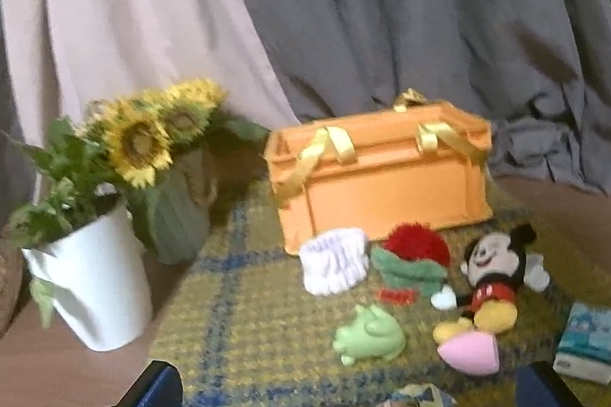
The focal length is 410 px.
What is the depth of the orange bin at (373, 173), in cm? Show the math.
Real size ≈ 27.5 cm
Edge pixels: (274, 193), (487, 156)
Apparent size = sqrt((487 - 274)^2 + (193 - 156)^2) = 216 px
Depth = focal length * real size / apparent size = 410 * 27.5 / 216 = 52.2 cm
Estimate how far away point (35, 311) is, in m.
0.513
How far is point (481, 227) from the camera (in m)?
0.530
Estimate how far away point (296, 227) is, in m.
0.518
